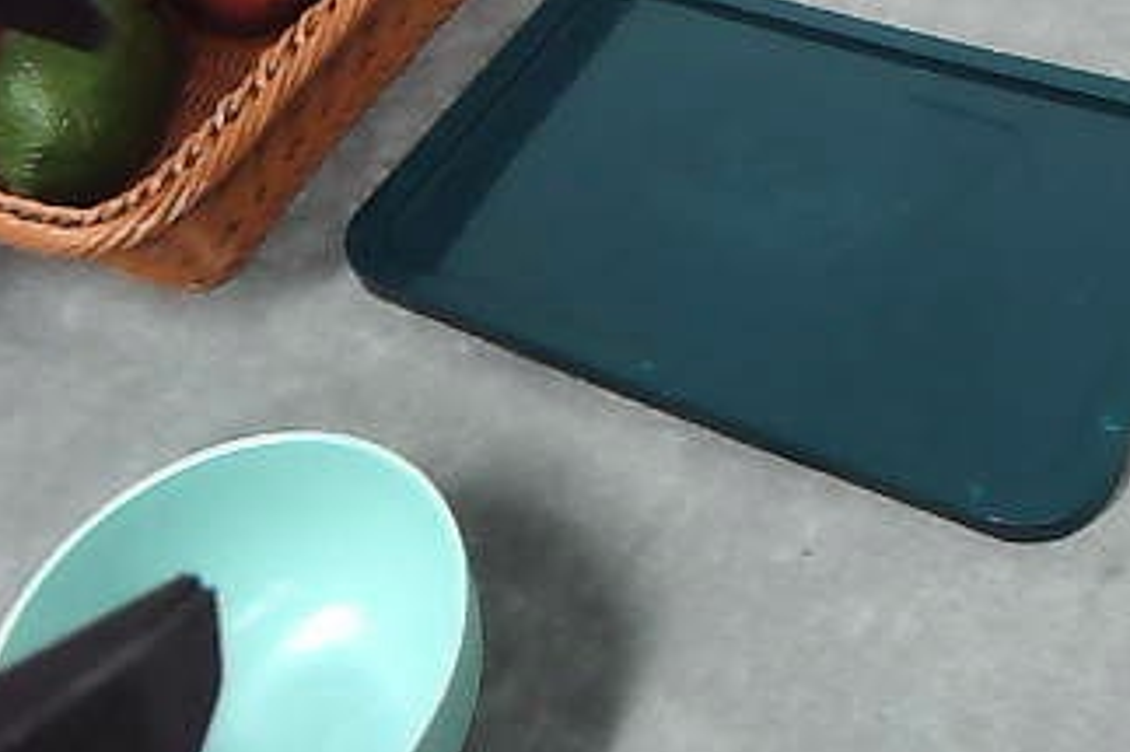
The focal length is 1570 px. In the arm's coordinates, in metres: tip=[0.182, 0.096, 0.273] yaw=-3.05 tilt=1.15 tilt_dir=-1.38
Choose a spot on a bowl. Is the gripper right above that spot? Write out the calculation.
Bowl: pixel (330, 554)
Where the gripper would land: below the image
Offset right in the image ~ -0.179 m
Offset up in the image ~ 0.171 m
Image right, in the arm's axes = (cos(yaw), sin(yaw)) = (cos(-3.05), sin(-3.05)) = (-0.996, -0.091)
Image up, in the arm's axes = (-sin(yaw), cos(yaw)) = (0.091, -0.996)
Move = offset right * image right + offset up * image up = -0.179 * (-0.996, -0.091) + 0.171 * (0.091, -0.996) = (0.194, -0.154) m
Target = tip + move = (0.182, 0.096) + (0.194, -0.154) = (0.376, -0.058) m
Distance to move = sqrt(0.194**2 + (-0.154)**2) = 0.248 m
Lined up (within 0.02 m)? 0.248 >= 0.02, so no
